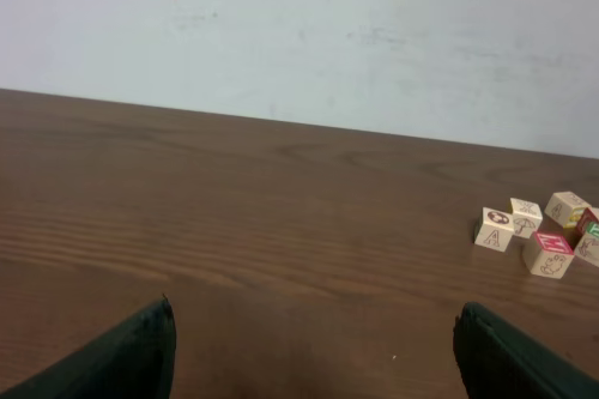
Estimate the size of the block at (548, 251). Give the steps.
True span: about 4.1 cm
Edges: (543, 276), (552, 234)
Span in the image = sqrt((552 - 543)^2 + (276 - 234)^2) = 43 px
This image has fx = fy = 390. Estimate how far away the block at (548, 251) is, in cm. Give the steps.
Depth = focal length * true span / span in the image = 390 * 4.1 / 43 = 37.2 cm
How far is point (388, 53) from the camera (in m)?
0.560
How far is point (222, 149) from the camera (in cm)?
51.7
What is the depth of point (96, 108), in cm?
58.1
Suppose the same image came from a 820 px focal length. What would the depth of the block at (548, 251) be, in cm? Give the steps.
Depth = focal length * true span / span in the image = 820 * 4.1 / 43 = 78.2 cm
